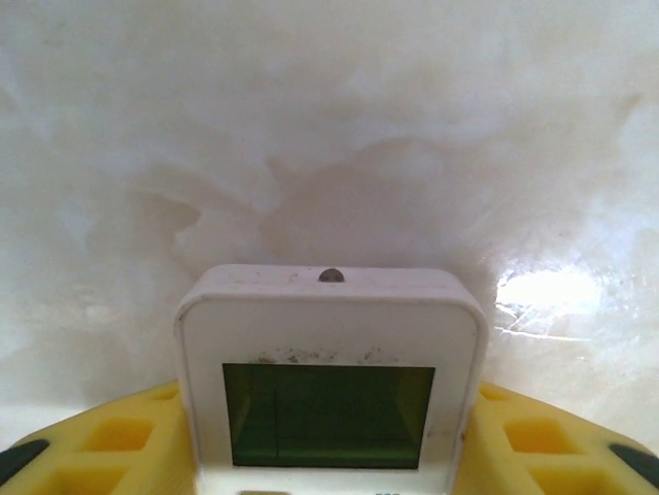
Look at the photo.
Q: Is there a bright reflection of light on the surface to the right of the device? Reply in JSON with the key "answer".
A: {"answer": "yes"}
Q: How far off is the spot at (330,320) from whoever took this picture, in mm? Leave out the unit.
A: 67
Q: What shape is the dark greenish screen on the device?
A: The screen is rectangular.
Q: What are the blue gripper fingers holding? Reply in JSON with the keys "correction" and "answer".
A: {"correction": "The gripper fingers are yellow, not blue.", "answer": "a white device with a dark screen"}
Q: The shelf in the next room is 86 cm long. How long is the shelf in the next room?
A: The shelf in the next room is 86 cm long.
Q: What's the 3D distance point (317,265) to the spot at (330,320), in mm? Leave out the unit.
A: 17
